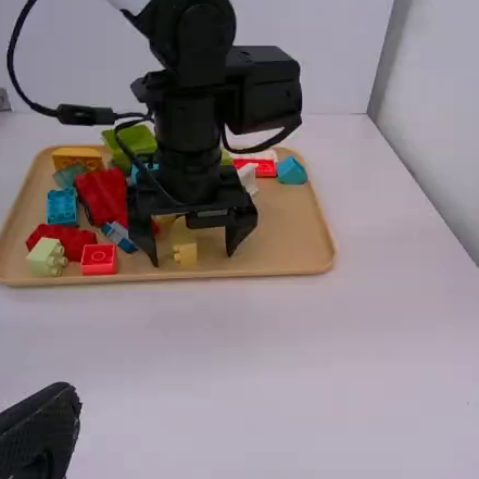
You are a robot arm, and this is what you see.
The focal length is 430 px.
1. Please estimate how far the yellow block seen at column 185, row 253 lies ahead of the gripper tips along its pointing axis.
Approximately 0.345 m
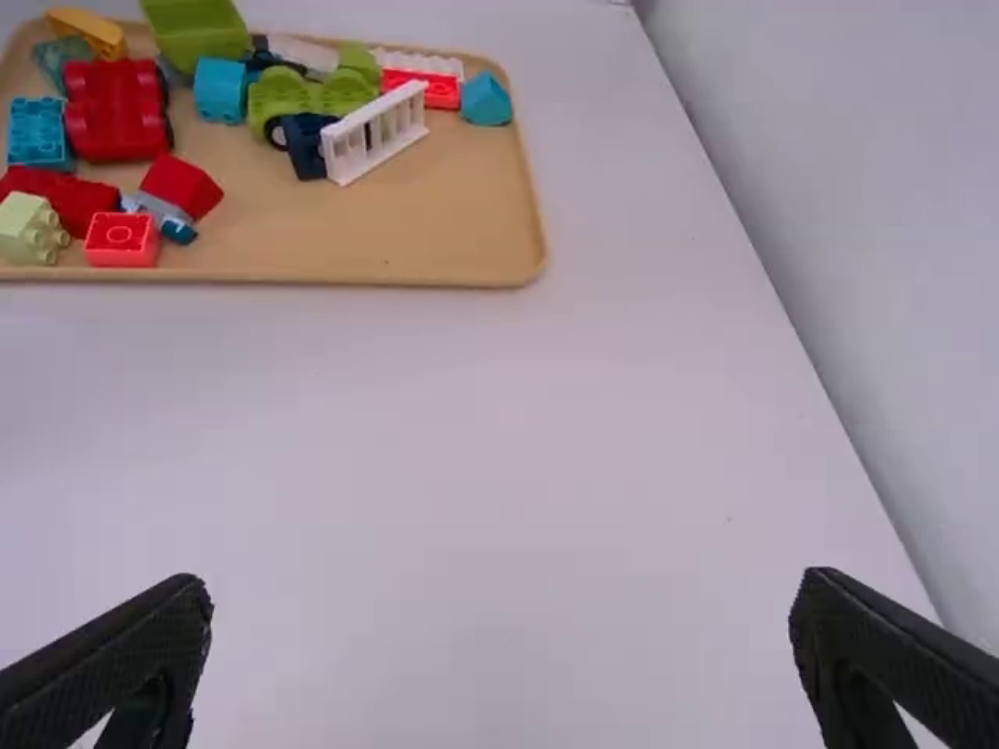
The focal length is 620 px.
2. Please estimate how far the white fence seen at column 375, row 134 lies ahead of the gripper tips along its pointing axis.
Approximately 0.406 m
